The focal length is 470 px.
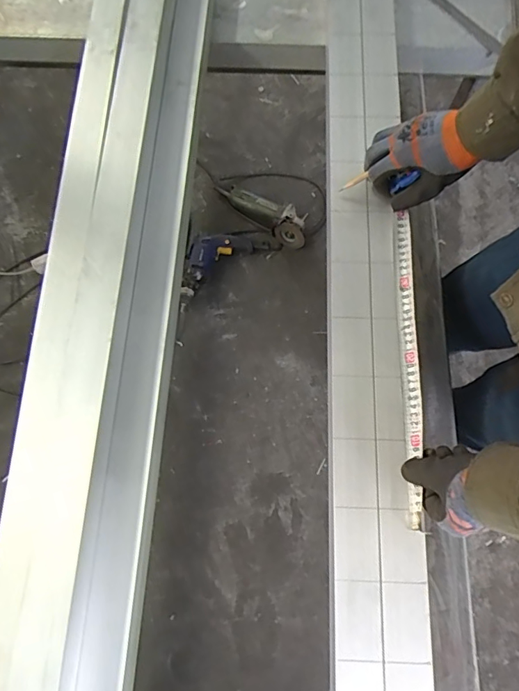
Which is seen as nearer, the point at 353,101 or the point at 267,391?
the point at 353,101

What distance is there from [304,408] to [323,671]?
0.601 metres

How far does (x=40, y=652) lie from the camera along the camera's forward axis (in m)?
0.453

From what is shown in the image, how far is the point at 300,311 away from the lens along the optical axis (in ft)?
4.240

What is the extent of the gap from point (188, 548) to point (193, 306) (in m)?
0.621

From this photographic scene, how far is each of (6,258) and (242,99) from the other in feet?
2.890

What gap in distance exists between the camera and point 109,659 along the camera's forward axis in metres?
0.508

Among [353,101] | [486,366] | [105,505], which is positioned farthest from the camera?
[486,366]

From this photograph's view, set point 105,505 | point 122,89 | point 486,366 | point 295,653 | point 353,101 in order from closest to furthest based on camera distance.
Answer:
point 105,505, point 122,89, point 353,101, point 295,653, point 486,366

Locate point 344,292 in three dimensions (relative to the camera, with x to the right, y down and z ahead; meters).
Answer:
(0.108, -0.068, 0.594)

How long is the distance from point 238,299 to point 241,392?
0.849ft

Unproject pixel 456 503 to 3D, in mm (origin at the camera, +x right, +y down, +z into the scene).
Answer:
(191, 153, 453)

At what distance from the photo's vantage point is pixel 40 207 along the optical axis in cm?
136.5

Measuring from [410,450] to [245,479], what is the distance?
71.3 cm

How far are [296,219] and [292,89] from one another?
44.6 centimetres

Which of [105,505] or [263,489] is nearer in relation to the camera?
[105,505]

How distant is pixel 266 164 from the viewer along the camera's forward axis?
1.413m

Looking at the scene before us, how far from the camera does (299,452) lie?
1193 millimetres

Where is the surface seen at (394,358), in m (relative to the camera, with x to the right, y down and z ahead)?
(0.164, 0.016, 0.567)

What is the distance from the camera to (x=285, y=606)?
1105 millimetres

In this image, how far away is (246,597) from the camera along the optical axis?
111.3 centimetres

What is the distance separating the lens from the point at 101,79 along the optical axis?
66.8 centimetres

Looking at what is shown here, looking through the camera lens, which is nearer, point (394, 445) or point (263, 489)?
point (394, 445)
